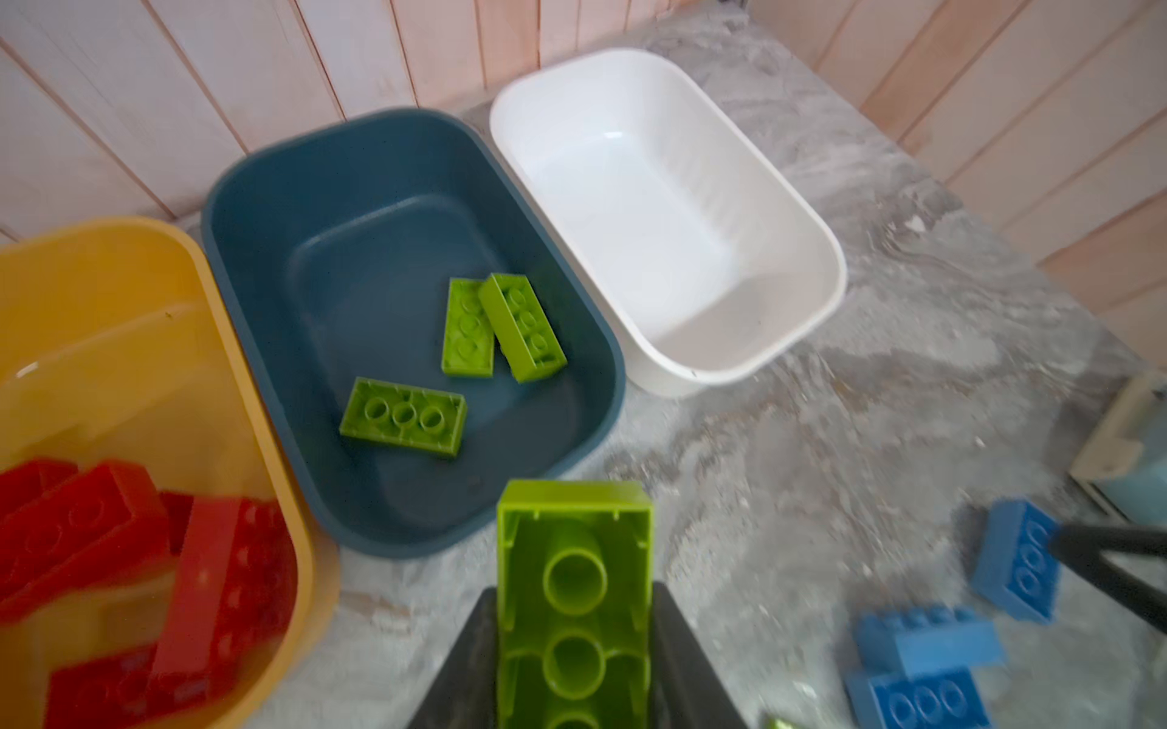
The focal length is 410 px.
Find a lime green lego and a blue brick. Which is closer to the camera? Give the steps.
Lime green lego: at (573, 527), depth ≈ 7.9 cm
Blue brick: at (1018, 570), depth ≈ 25.2 cm
Depths: 7.9 < 25.2
Answer: lime green lego
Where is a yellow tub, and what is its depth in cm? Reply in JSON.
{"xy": [123, 368], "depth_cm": 24.6}
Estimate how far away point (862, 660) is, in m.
0.239
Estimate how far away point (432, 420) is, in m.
0.244
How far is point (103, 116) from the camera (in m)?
0.251
